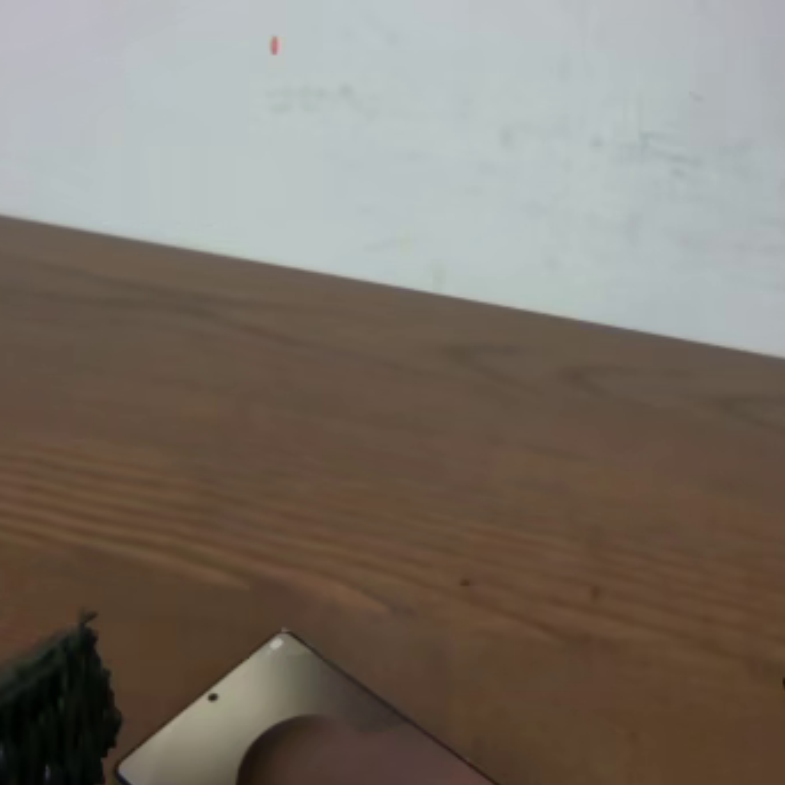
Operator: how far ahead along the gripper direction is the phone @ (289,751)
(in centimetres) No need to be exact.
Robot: 10
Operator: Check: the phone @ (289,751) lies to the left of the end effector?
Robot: Yes
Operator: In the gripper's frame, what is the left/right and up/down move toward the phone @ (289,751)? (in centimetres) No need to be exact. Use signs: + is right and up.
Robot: -6, -14
